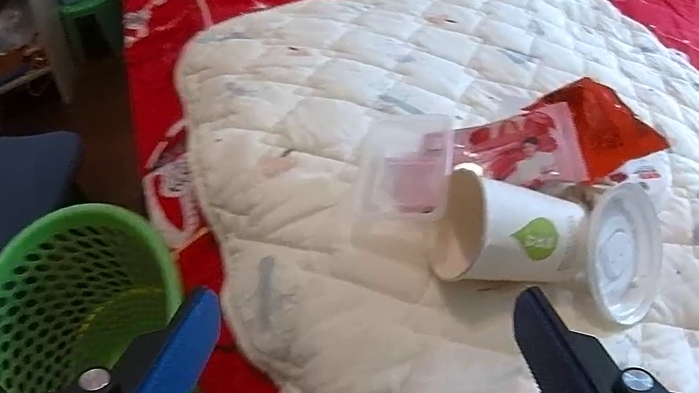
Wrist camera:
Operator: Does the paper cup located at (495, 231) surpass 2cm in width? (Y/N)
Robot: Y.
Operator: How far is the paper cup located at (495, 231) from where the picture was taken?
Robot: Approximately 20.5cm.
